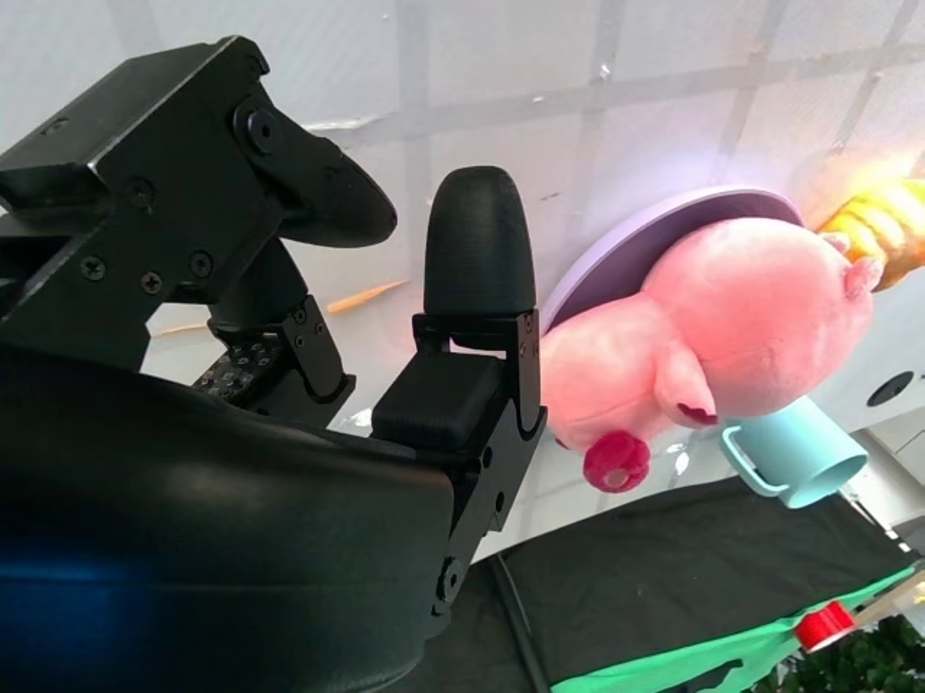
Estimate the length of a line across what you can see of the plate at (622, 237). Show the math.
Physical size ≈ 13.2 cm
Opposite edges: (554, 289), (772, 193)
Apparent size = √((772 - 554)² + (289 - 193)²) = 238 px
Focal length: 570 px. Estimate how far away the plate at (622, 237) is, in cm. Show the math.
Distance = focal length × physical size / apparent size = 570 × 13.2 / 238 = 31.6 cm
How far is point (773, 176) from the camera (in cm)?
33.6
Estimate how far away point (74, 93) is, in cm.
18.1
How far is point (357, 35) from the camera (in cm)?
20.1
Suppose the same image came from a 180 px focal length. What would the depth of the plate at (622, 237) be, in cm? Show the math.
Distance = focal length × physical size / apparent size = 180 × 13.2 / 238 = 10.0 cm
